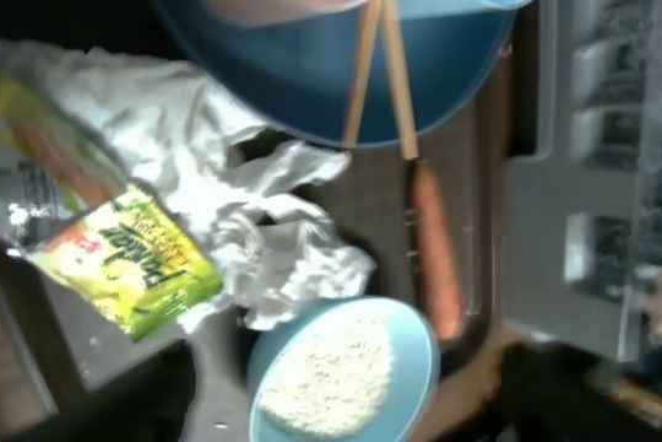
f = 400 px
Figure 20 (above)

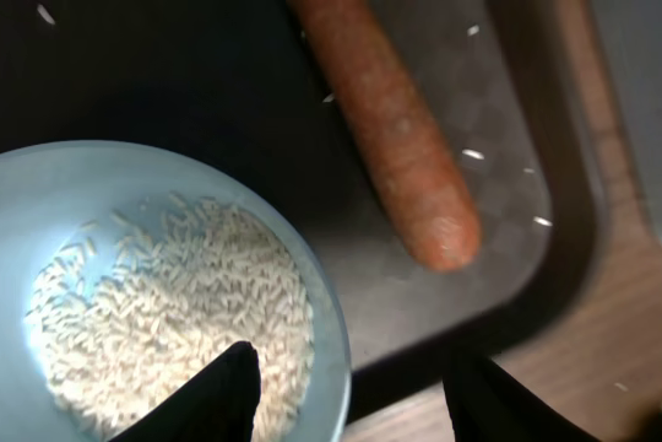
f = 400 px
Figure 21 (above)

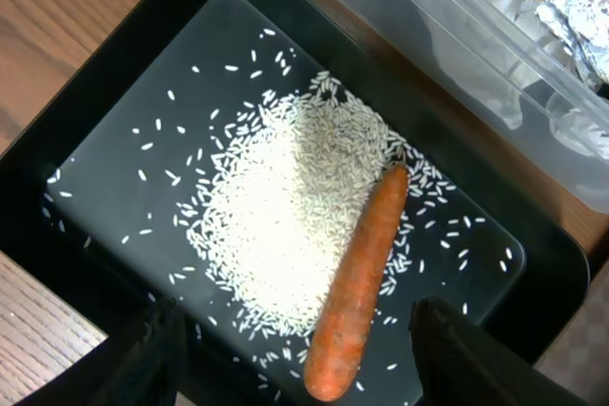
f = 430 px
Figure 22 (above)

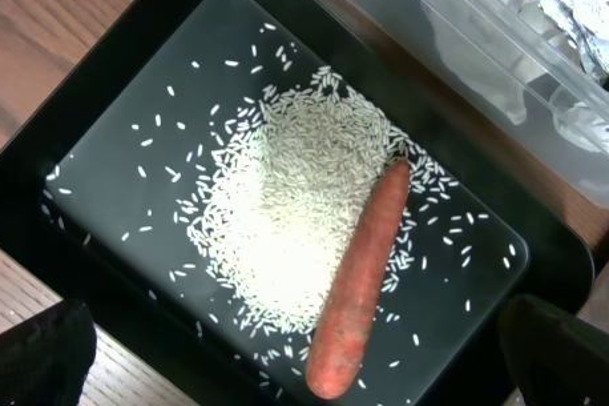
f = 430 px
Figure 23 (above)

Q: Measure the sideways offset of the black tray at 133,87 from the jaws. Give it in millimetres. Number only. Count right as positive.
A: -89
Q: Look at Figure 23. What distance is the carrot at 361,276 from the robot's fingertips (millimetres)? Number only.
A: 137
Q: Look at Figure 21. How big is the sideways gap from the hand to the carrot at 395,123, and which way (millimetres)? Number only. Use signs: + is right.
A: 15
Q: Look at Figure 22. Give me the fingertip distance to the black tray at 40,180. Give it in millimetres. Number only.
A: 199
